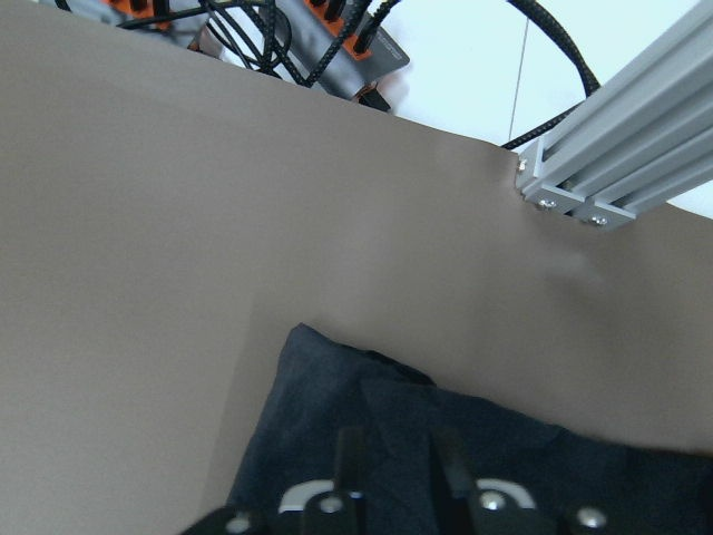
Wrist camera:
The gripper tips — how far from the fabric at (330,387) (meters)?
It's 0.083 meters.
